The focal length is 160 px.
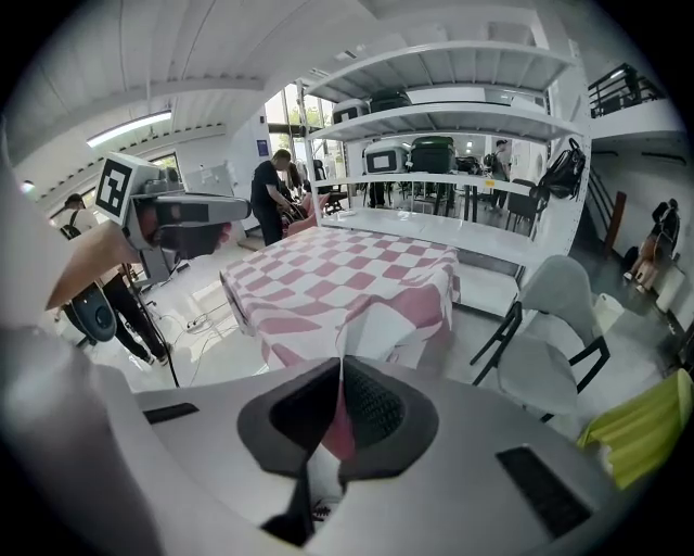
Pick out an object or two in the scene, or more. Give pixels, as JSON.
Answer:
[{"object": "table", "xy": [285, 353]}]

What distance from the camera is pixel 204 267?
2.675m

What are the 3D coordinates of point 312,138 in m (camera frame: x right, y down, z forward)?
(-0.269, -1.157, 1.164)

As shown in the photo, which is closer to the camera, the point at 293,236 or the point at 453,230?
the point at 293,236

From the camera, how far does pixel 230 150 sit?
9.400 feet

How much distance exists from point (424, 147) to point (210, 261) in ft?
12.988

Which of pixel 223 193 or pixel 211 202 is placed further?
pixel 223 193

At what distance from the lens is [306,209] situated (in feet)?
7.870

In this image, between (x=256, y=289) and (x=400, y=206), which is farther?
(x=400, y=206)

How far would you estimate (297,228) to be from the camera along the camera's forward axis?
77.61 inches

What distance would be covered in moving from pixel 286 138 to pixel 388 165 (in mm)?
4973

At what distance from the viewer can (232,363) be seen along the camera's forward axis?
103.5 centimetres

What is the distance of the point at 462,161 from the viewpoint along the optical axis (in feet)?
4.491

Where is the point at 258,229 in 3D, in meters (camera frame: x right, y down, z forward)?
(-2.110, -1.071, 3.708)

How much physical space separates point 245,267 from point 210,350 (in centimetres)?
115.9

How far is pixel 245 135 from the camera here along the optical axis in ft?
9.838

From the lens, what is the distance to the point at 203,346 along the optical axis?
45.25 inches

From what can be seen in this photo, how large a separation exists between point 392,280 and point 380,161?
3.440 ft
